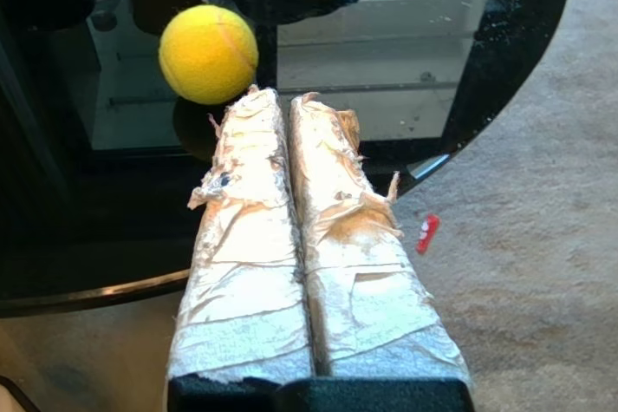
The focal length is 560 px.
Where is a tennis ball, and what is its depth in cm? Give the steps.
Position in the image: (207, 55)
Edge pixels: (173, 90), (244, 19)
Size in the image = √((244 − 173)² + (90 − 19)²) = 100 px
Actual size ≈ 6.7 cm
Depth = focal length × actual size ÷ size in the image = 560 × 6.7 ÷ 100 = 37.5 cm
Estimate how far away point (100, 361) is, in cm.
71.7
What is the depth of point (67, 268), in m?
0.322
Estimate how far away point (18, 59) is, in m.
0.439
